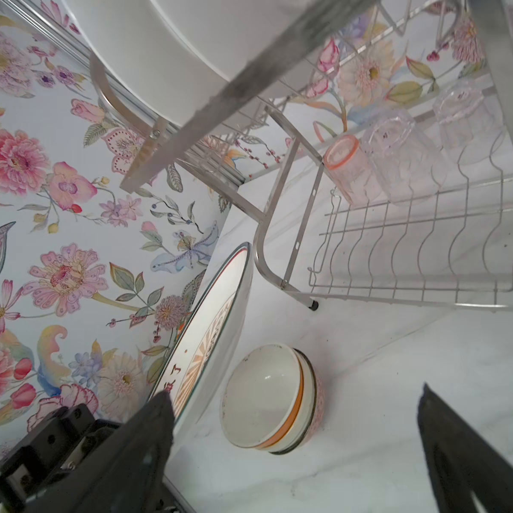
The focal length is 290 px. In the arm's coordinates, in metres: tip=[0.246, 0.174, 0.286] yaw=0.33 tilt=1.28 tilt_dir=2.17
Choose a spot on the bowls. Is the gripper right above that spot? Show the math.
Bowls: pixel (270, 400)
Going straight down, the gripper lands at: (497, 466)
Offset right in the picture ≈ -0.232 m
Offset up in the picture ≈ 0.077 m
Picture right, in the arm's axes = (cos(yaw), sin(yaw)) = (cos(0.33), sin(0.33)) = (0.946, 0.324)
Picture up, in the arm's axes = (-sin(yaw), cos(yaw)) = (-0.324, 0.946)
Move = offset right · picture right + offset up · picture up = -0.232 · (0.946, 0.324) + 0.077 · (-0.324, 0.946) = (-0.244, -0.002) m
Goal = tip + move = (0.246, 0.174) + (-0.244, -0.002) = (0.002, 0.172) m
Length of the move = √((-0.244)² + (-0.002)²) = 0.244 m
Lined up (within 0.02 m)? 0.244 ≥ 0.02, so no
